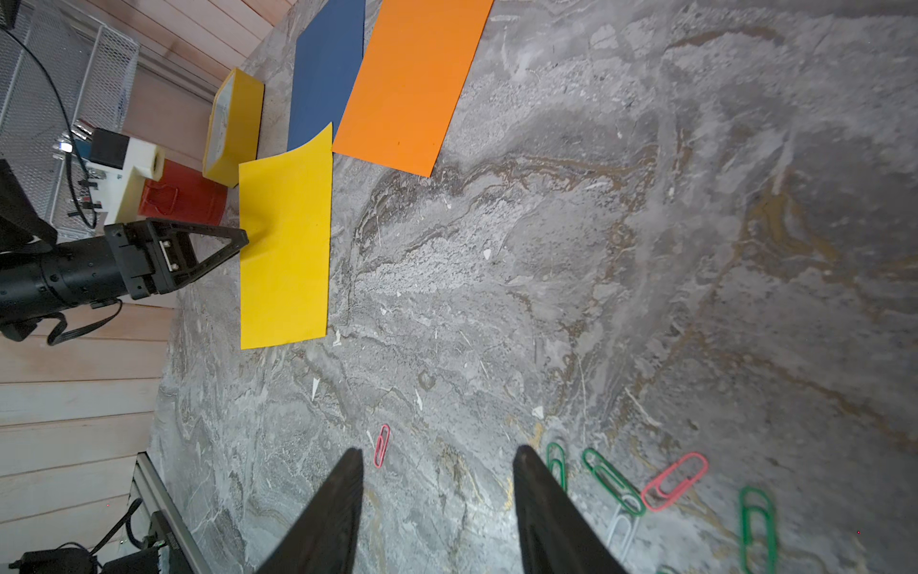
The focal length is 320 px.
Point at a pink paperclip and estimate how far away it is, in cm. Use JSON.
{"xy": [690, 481], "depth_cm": 12.3}
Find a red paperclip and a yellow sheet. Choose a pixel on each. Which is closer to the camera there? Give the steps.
Red paperclip: pixel (380, 443), depth ≈ 22.9 cm
Yellow sheet: pixel (285, 184), depth ≈ 37.7 cm
Compare the depths: 22.9 < 37.7
Closer: red paperclip
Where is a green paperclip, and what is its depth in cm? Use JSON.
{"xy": [619, 481], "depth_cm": 13.7}
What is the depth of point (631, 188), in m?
0.152
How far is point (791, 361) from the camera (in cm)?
11.2
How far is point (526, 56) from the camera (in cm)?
20.2
